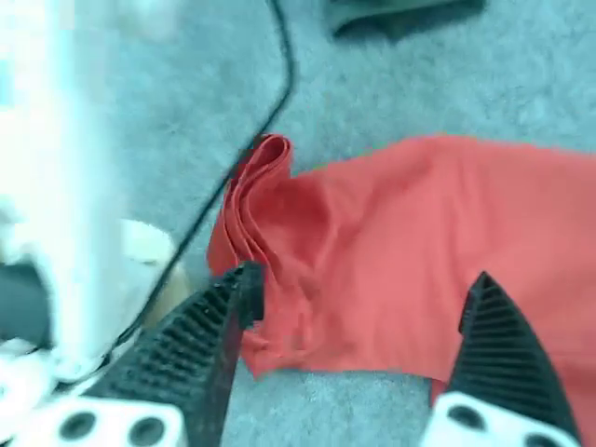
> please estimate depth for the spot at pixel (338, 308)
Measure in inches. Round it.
11
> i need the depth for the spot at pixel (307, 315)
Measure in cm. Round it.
27
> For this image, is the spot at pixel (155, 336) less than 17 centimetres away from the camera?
yep
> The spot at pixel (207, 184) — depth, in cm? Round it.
30
